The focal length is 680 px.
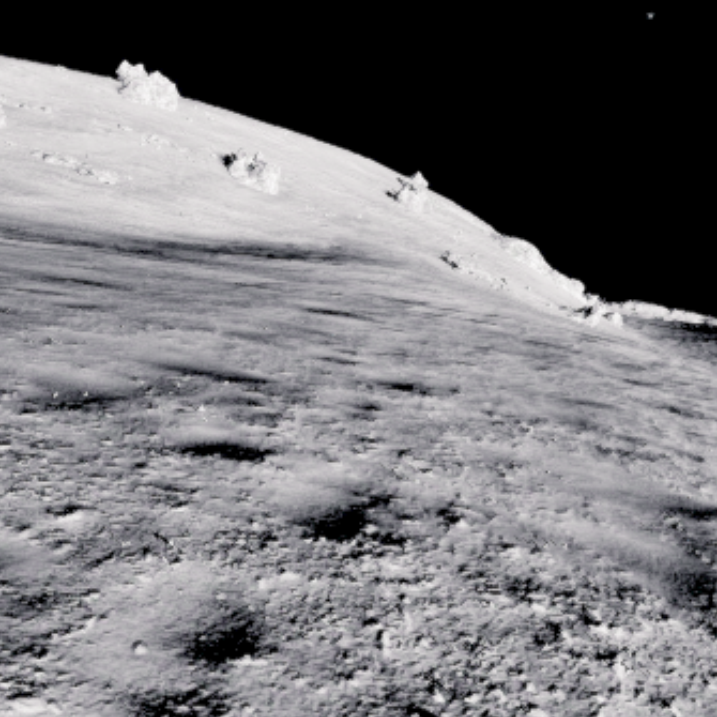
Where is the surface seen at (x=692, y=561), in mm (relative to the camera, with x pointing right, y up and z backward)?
(2173, -1319, -4795)

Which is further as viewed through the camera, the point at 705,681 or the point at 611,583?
the point at 611,583

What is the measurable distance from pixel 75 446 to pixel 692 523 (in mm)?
4624

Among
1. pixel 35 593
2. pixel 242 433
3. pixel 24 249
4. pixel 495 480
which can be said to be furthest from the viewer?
pixel 24 249

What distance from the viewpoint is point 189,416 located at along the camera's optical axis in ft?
16.5

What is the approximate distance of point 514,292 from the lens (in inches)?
2516

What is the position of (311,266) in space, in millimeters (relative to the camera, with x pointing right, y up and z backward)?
(-1887, 3629, -26425)

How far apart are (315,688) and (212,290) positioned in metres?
11.3

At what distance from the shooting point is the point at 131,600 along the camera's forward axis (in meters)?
2.68

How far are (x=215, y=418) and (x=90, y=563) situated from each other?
2329 millimetres

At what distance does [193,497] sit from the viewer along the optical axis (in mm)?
3713

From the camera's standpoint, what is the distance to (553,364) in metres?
13.1

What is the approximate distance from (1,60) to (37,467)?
83.0m

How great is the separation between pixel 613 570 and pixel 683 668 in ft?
3.08

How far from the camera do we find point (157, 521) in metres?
3.35

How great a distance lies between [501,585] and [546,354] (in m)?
11.3

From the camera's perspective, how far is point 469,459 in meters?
5.80

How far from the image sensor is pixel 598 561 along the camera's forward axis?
4362mm

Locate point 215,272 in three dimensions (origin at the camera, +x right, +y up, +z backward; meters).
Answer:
(-3.68, 2.21, -17.12)

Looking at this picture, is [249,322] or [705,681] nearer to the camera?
[705,681]

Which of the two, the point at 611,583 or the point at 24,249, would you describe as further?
the point at 24,249

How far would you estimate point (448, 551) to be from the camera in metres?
3.93

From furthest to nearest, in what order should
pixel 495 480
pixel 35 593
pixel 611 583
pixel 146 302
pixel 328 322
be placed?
pixel 328 322 → pixel 146 302 → pixel 495 480 → pixel 611 583 → pixel 35 593
